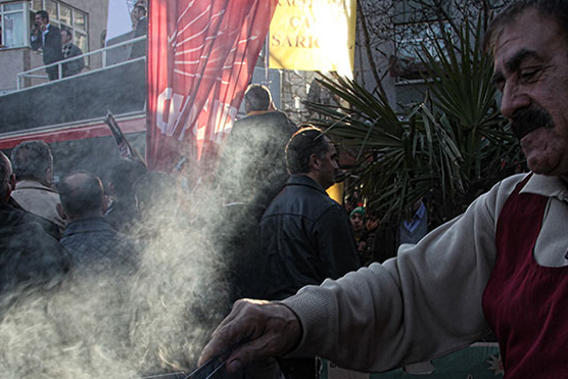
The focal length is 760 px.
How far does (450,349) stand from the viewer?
210cm

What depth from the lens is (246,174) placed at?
5.36 metres

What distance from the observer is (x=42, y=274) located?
3408 mm

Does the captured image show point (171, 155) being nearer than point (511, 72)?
No

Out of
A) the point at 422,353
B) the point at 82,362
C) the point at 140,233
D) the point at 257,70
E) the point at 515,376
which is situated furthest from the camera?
the point at 257,70

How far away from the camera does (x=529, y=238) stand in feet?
6.12

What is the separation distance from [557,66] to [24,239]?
7.91 feet

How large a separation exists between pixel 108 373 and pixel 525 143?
84.5 inches

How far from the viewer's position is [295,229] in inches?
169

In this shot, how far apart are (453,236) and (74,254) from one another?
7.70 feet

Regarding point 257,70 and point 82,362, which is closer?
point 82,362

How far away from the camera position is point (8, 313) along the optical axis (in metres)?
3.32

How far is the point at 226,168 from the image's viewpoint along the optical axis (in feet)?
17.7

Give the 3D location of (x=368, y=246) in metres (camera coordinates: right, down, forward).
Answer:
(0.61, 0.41, 5.44)

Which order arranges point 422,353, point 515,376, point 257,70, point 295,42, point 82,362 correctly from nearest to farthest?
point 515,376, point 422,353, point 82,362, point 295,42, point 257,70

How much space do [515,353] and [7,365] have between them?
83.3 inches

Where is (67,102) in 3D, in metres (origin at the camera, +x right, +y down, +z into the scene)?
(-3.60, -1.45, 13.11)

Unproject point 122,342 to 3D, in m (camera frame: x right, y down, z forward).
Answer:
(-0.77, 0.73, 3.66)

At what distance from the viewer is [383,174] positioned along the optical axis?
15.7 feet

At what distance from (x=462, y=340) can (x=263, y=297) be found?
2.47 meters

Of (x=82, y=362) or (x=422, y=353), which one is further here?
(x=82, y=362)

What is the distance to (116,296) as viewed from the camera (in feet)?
12.5

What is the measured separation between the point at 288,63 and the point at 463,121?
252cm
